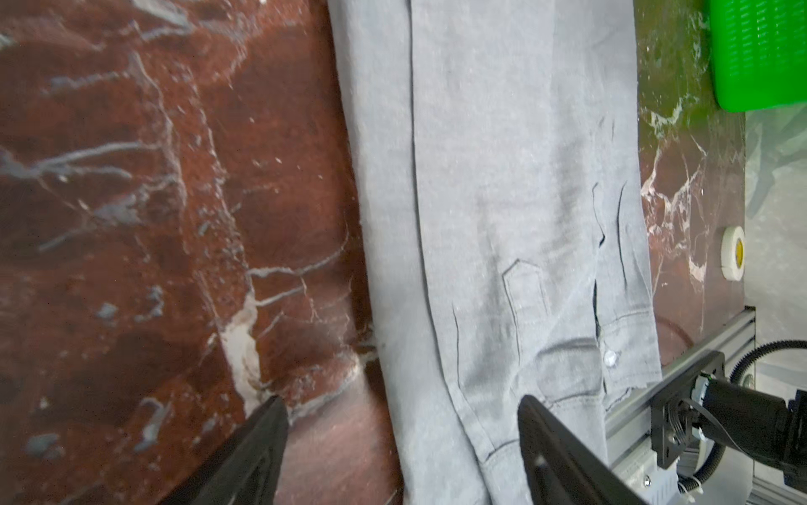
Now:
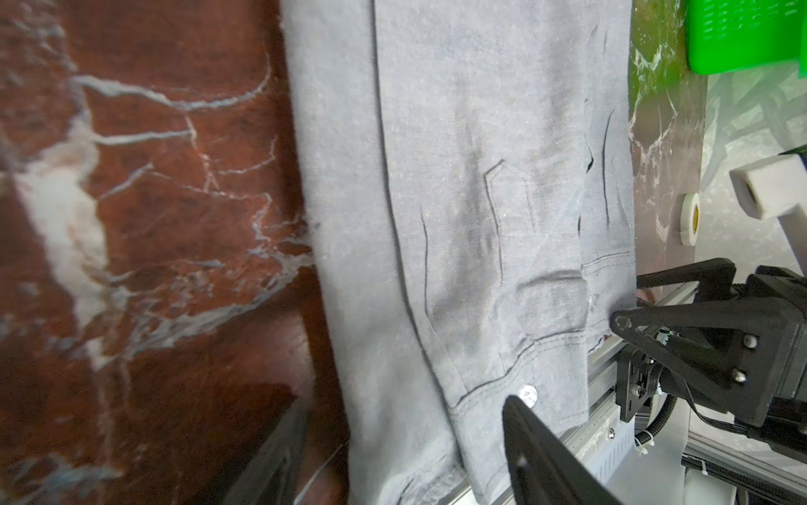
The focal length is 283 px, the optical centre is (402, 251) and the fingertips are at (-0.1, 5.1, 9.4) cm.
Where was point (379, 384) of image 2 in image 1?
[424, 448]
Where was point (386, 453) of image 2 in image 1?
[430, 500]
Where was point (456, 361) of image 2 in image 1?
[484, 424]
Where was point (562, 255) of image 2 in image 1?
[577, 325]
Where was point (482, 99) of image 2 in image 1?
[499, 214]
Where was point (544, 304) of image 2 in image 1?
[562, 370]
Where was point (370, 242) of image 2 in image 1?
[415, 340]
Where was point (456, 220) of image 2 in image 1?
[481, 310]
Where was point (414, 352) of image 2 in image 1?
[450, 418]
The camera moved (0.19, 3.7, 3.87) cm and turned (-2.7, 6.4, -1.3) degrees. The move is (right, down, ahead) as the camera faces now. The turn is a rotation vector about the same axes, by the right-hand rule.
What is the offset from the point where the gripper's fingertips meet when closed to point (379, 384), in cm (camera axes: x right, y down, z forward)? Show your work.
In image 1: (424, 448)
Lens distortion: small, but non-square pixels can throw off triangulation
Depth by eye ≈ 10.5 cm
Right of the camera ≈ -0.8 cm
Down from the camera ≈ 4.6 cm
Offset = (right, down, depth) - fingertips = (-0.8, 4.6, 10.5) - (-0.1, 5.1, 9.4) = (-0.7, -0.5, 1.1) cm
Between the fingers? maybe
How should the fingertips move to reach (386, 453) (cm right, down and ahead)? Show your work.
In image 1: (430, 500)
Lens distortion: small, but non-square pixels can throw off triangulation
Depth by eye ≈ 10.5 cm
Right of the camera ≈ -0.6 cm
Down from the camera ≈ 7.0 cm
Offset = (right, down, depth) - fingertips = (-0.6, 7.0, 10.5) - (-0.1, 5.1, 9.4) = (-0.5, 1.9, 1.1) cm
Between the fingers? no
